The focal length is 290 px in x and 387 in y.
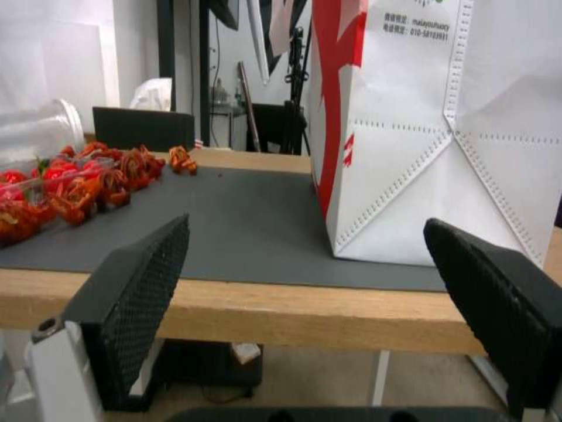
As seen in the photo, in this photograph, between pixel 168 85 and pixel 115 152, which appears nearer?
pixel 115 152

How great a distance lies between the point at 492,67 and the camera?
23.6 centimetres

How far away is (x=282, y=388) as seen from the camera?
1.178 meters

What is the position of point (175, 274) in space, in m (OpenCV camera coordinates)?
(-0.041, 0.019, 0.109)

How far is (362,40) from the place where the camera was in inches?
9.32

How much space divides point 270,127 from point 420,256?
9.168ft

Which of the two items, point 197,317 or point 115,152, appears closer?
point 197,317

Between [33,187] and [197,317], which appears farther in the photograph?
[33,187]

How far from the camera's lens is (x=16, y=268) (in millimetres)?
238

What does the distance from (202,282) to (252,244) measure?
0.242 feet

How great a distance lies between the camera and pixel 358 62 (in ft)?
0.788

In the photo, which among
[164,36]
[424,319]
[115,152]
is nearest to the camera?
[424,319]

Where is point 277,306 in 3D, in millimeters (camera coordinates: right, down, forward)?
(-3, 54, 211)

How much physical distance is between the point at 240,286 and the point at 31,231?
22.8 centimetres

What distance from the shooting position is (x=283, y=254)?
0.282 metres

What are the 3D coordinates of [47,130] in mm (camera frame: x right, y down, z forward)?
(-428, -109, 516)

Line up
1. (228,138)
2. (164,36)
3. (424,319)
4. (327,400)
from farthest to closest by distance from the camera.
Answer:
(228,138) > (327,400) > (164,36) > (424,319)

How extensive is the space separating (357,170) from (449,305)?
0.363 feet

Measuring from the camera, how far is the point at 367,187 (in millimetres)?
260

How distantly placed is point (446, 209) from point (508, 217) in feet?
0.185

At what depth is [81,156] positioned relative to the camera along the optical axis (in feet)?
1.533

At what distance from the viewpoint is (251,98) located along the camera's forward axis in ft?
9.777

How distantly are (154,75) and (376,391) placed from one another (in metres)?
1.144
